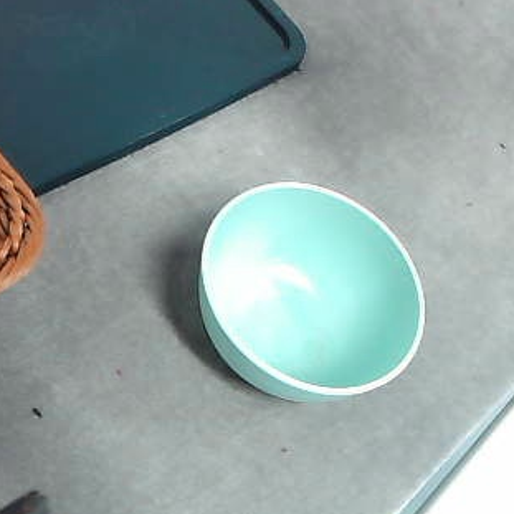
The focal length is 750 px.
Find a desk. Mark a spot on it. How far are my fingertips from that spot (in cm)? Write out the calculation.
Where the fingertips would meet: at (299, 508), depth: about 12.3 cm
Desk: at (480, 147), depth: about 55.4 cm
Forward = object depth - fingertip depth = 55.4 - 12.3 = 43.1 cm
Right of the fingertips: about 13.6 cm
Down from the fingertips: about -16.3 cm
Straight-line distance = sqrt(forward^2 + right^2 + down^2) = sqrt(43.1^2 + 13.6^2 + (-16.3)^2) = 48.0 cm
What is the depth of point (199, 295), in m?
0.409
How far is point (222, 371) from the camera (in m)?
0.395
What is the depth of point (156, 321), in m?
0.393
